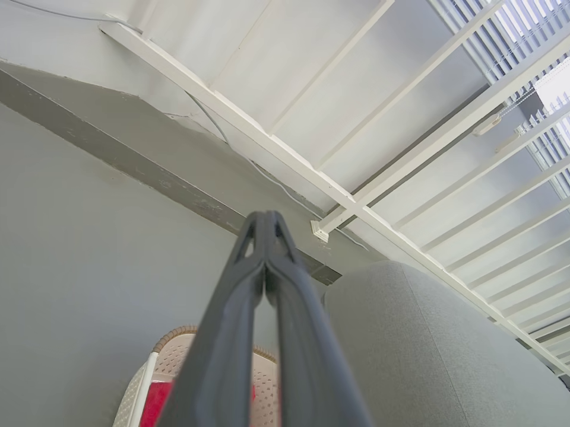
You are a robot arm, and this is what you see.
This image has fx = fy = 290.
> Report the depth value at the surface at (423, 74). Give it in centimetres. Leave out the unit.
72.1
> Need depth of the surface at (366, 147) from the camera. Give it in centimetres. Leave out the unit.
96.0
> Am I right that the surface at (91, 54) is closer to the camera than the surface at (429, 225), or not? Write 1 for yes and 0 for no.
1
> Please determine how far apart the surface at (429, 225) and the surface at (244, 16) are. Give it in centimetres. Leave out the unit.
93.5
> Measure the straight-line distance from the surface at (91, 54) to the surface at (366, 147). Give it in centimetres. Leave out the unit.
80.8
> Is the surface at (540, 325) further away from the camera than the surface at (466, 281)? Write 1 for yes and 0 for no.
1
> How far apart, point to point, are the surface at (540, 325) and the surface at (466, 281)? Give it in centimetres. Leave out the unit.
65.4
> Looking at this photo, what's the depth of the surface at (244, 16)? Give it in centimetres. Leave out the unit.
75.3
